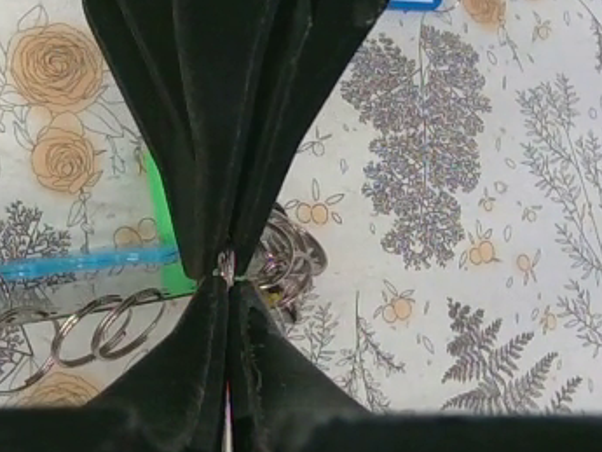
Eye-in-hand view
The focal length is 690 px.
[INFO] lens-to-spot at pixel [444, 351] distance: 338 millimeters
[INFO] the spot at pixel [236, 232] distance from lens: 158 millimeters
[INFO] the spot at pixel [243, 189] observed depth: 150 millimeters
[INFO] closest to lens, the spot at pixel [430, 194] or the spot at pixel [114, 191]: The spot at pixel [114, 191]
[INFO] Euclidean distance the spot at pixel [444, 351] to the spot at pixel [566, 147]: 143 millimeters
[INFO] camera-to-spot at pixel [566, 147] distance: 395 millimeters
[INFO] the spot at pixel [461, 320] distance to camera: 345 millimeters
